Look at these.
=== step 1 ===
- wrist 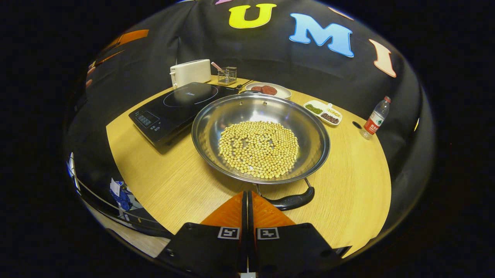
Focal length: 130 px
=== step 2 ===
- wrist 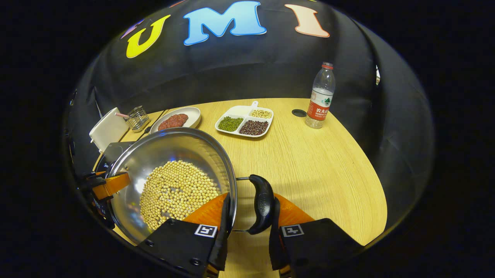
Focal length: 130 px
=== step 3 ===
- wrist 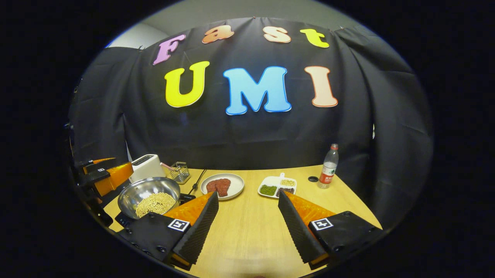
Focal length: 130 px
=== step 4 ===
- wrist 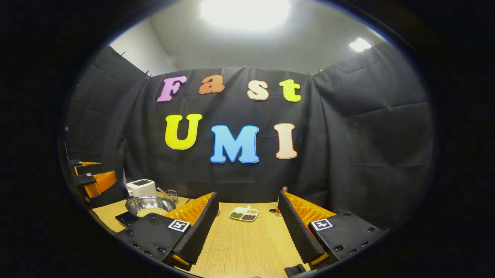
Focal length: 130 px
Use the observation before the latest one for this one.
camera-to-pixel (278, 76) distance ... 58.8 cm.
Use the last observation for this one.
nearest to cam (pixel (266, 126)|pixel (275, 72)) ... Pixel (266, 126).
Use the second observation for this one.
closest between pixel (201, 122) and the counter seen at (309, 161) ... The counter seen at (309, 161).
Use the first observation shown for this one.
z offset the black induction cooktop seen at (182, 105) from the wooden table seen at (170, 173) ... 9.3 cm.
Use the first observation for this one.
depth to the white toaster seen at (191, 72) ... 46.4 cm.
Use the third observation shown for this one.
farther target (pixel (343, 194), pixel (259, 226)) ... Pixel (343, 194).
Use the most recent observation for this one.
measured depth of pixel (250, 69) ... 108.4 cm.
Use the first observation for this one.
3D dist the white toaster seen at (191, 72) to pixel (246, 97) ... 40.3 cm.
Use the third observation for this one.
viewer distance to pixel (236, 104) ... 64.0 cm.
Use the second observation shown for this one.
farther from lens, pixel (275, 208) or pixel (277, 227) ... Pixel (275, 208).
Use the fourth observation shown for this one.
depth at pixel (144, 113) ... 88.2 cm.
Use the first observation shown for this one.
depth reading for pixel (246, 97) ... 30.5 cm.
